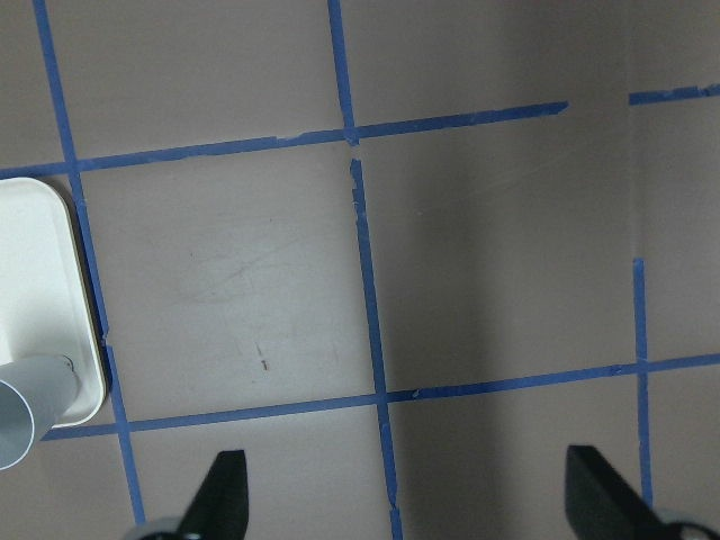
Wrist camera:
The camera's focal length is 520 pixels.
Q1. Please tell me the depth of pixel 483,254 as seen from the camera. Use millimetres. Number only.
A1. 463

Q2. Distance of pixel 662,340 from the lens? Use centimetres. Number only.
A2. 47.8

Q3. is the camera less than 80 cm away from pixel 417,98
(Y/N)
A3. Y

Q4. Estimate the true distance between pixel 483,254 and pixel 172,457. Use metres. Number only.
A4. 0.344

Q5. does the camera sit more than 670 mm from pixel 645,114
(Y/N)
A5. N

